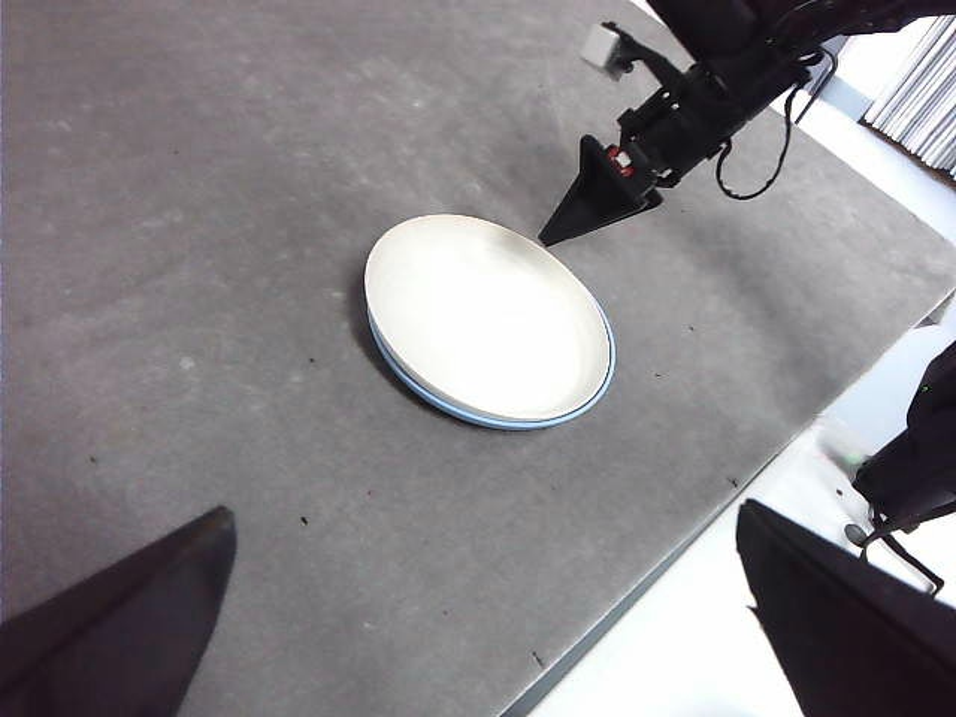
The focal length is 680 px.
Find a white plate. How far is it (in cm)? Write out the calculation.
Pixel: (483, 317)
Edge pixels: (380, 241), (590, 404)
Size in the image = √((590 - 380)² + (404 - 241)²) = 266 px
Physical size ≈ 20.2 cm
Distance = focal length · physical size / size in the image = 680 · 20.2 / 266 = 51.6 cm
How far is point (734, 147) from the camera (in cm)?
89.5
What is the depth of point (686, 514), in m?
0.494
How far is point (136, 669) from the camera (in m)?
0.094
